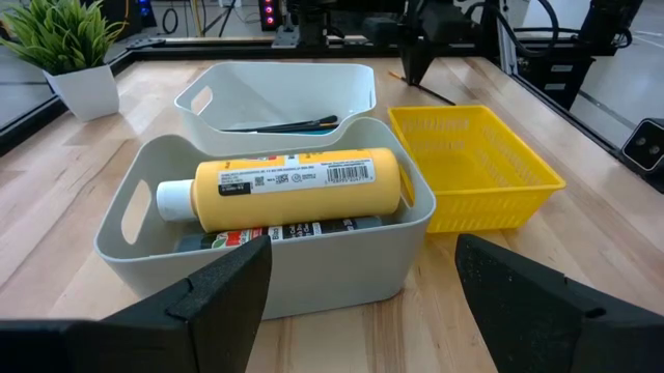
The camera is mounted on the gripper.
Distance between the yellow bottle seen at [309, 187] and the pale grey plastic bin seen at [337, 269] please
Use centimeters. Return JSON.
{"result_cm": 5.6}

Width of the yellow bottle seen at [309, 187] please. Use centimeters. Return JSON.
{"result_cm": 4.6}

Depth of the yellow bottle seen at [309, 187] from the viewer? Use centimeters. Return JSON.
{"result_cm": 22.0}

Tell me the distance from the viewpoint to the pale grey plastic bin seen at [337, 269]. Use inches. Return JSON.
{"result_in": 8.0}

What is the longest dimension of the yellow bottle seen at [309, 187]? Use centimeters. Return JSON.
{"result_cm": 16.4}

